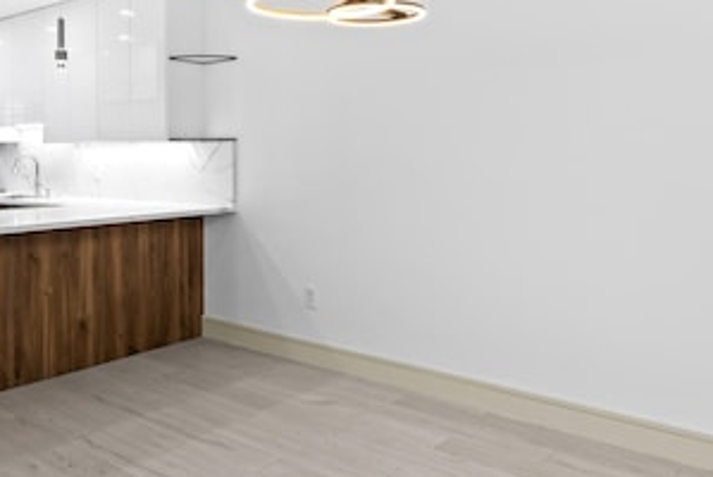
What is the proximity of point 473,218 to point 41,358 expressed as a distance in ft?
8.14

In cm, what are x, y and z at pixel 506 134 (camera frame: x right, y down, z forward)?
(72, -53, 360)

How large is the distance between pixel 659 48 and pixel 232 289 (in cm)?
287

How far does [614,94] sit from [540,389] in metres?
1.43

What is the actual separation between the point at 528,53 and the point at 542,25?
0.48ft

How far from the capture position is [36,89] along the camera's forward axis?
5.45 m

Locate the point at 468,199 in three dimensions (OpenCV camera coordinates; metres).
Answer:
(0.55, -0.21, 3.74)

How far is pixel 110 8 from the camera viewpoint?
4.81 meters

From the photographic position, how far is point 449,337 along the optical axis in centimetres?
387

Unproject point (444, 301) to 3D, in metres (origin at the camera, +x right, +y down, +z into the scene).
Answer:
(0.44, 0.32, 3.87)

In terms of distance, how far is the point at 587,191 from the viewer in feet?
11.2

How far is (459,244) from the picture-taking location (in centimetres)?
379

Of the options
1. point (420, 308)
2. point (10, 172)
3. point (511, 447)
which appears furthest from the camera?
point (10, 172)

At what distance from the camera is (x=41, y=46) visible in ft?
17.7

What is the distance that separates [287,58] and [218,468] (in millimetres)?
2502

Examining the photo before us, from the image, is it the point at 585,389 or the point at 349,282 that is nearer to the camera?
the point at 585,389

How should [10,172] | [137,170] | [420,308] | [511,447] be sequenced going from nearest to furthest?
[511,447]
[420,308]
[137,170]
[10,172]

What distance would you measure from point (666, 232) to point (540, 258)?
1.82 ft

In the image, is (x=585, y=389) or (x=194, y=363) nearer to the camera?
(x=585, y=389)

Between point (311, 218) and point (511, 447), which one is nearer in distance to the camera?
point (511, 447)

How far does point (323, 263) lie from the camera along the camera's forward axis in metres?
4.28

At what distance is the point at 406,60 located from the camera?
3.85 meters

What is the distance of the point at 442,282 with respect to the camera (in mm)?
3864
